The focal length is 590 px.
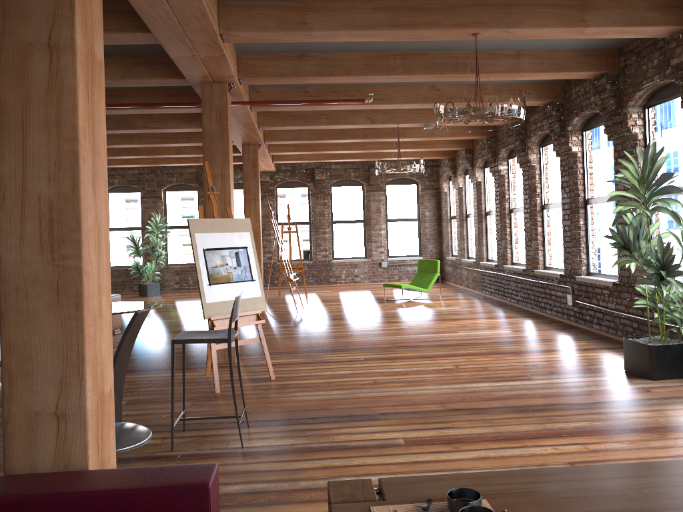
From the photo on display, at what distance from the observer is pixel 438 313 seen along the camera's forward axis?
9878mm

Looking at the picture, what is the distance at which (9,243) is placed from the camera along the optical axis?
205 centimetres

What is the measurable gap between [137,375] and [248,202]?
5.23 metres

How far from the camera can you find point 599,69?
22.2ft

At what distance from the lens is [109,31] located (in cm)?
496

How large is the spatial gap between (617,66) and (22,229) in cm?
663

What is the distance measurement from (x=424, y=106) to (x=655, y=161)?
12.0 feet

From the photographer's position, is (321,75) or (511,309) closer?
(321,75)

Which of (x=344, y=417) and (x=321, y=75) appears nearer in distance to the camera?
(x=344, y=417)

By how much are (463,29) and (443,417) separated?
3250 millimetres

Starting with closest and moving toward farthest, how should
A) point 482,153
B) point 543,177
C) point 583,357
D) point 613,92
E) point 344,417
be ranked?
1. point 344,417
2. point 583,357
3. point 613,92
4. point 543,177
5. point 482,153

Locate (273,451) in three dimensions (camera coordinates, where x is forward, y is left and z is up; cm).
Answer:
(377, 43, -142)

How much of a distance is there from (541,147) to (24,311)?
28.9 ft

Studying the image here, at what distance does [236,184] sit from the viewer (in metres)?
15.8

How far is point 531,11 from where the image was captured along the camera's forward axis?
5.20 m

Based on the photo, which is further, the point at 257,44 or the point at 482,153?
the point at 482,153

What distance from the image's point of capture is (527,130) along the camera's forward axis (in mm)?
9544

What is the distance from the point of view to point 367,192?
15.9 metres

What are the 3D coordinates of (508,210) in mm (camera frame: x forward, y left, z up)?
(11039, -3122, 343)

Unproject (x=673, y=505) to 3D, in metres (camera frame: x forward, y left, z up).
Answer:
(1.71, -0.96, -0.80)

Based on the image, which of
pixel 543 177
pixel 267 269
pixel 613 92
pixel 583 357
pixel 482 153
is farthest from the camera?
pixel 267 269

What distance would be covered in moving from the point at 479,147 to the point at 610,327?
5.72 metres

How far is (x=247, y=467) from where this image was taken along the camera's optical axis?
352 centimetres
